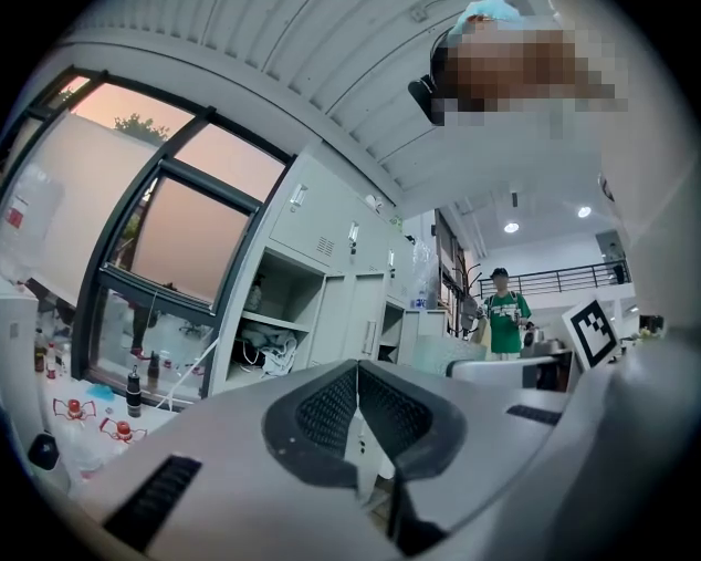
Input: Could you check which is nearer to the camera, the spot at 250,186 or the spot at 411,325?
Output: The spot at 411,325
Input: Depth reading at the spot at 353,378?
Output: 10.1 centimeters
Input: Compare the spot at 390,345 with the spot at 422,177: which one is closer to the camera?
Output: The spot at 390,345
